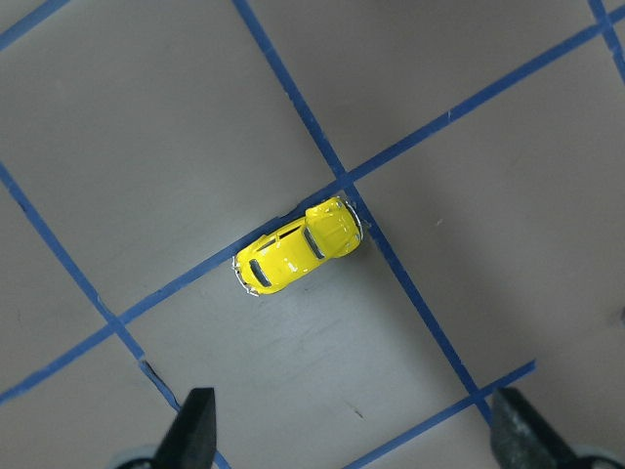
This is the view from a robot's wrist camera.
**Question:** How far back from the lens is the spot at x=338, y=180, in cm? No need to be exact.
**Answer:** 38 cm.

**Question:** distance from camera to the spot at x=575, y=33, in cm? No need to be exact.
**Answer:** 36 cm.

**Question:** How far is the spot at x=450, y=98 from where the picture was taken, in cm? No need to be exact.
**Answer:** 37 cm.

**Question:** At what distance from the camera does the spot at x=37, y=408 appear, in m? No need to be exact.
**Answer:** 0.42 m.

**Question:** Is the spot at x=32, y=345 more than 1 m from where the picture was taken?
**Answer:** No.

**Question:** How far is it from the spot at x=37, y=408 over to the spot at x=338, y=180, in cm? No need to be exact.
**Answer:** 35 cm.

